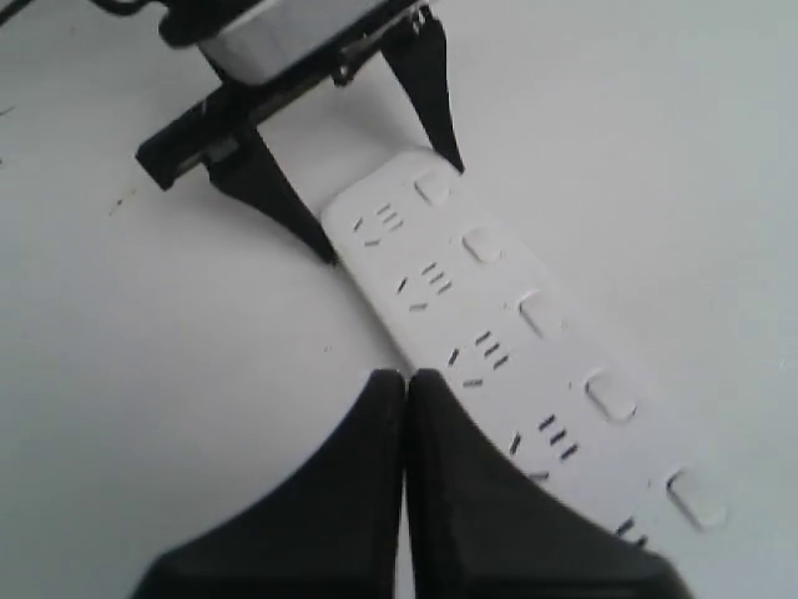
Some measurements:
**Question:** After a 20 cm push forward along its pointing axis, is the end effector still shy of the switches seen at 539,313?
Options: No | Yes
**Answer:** No

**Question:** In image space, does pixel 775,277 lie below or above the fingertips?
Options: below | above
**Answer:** above

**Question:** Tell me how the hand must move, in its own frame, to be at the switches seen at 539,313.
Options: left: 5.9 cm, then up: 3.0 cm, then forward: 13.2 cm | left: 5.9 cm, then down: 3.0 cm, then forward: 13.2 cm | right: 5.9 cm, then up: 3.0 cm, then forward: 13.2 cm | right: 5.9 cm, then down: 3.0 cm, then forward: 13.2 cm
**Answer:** right: 5.9 cm, then down: 3.0 cm, then forward: 13.2 cm

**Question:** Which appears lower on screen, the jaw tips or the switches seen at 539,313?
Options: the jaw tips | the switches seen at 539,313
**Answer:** the jaw tips

